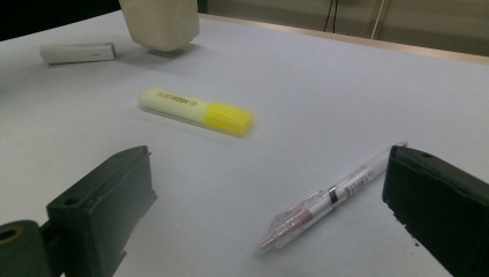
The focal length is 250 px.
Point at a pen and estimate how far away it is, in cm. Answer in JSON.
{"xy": [295, 219], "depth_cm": 14.9}
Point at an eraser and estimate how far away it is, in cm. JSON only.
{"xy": [75, 53], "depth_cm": 33.9}
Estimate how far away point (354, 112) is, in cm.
24.6
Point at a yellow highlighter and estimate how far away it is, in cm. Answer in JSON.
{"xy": [223, 117], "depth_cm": 22.1}
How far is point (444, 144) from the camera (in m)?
0.209
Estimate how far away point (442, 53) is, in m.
0.412
